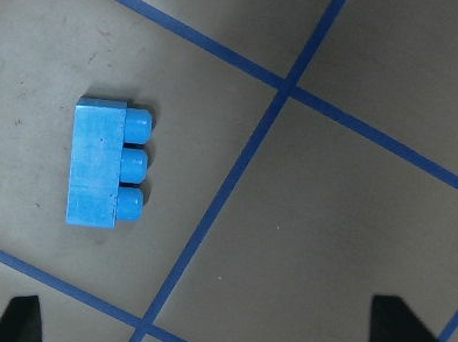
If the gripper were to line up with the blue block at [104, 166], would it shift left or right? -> left
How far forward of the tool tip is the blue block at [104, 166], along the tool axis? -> 24.7 cm
